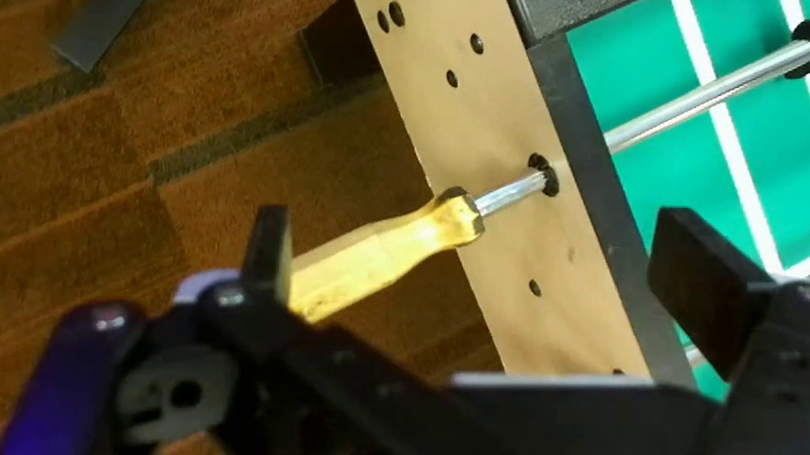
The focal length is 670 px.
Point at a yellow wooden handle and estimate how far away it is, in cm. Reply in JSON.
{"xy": [360, 261], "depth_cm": 37.2}
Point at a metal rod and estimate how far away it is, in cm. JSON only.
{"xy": [779, 62], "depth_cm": 44.1}
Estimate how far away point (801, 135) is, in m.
0.543
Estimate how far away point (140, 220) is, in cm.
122.8
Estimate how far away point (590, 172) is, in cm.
37.8
